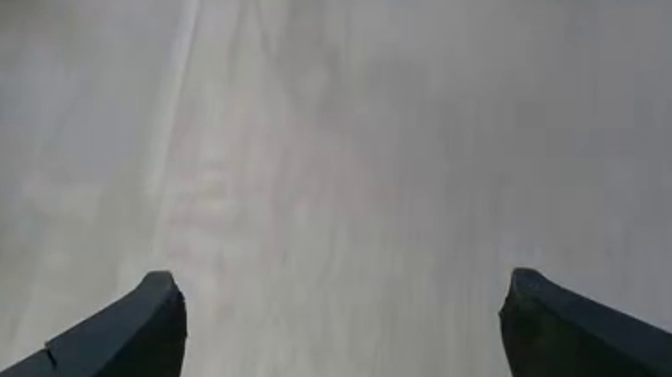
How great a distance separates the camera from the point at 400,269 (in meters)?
0.308

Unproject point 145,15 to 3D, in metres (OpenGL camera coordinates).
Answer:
(-0.124, 0.112, -0.376)

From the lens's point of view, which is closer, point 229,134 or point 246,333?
point 246,333

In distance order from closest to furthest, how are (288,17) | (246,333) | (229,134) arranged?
1. (246,333)
2. (229,134)
3. (288,17)

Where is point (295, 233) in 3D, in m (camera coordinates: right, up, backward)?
(-0.022, -0.024, -0.313)

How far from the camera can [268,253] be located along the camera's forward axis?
1.004 feet

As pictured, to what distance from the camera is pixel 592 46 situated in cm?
39.0

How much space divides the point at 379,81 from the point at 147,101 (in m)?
0.140

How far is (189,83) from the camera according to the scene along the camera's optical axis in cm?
35.4

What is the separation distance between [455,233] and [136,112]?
19.4cm

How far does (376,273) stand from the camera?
12.05 inches

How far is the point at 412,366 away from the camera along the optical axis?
0.285 meters

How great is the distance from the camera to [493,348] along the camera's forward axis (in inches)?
11.52

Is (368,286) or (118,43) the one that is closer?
(368,286)

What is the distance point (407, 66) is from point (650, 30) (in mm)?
164

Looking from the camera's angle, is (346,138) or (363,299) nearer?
(363,299)

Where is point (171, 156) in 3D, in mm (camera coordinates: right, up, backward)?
(-94, 18, -329)

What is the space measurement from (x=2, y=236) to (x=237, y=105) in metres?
0.148

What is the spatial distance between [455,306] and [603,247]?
0.291ft

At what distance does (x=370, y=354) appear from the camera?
0.286m

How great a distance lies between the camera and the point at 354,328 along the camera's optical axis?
29.2 cm

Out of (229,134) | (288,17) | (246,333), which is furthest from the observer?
(288,17)

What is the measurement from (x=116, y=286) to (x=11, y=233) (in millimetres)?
66
